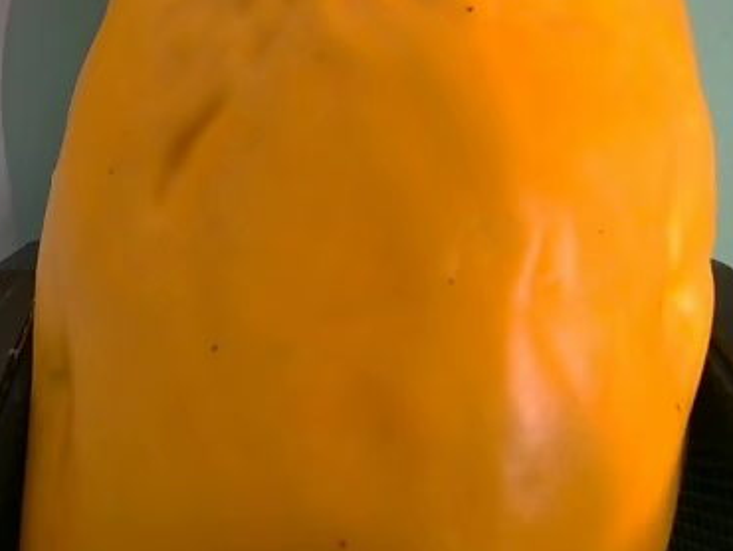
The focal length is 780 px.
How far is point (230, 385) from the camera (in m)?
0.054
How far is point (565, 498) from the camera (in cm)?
5.4
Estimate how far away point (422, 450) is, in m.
0.052
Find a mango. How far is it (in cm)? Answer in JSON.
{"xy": [367, 195], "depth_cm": 5.4}
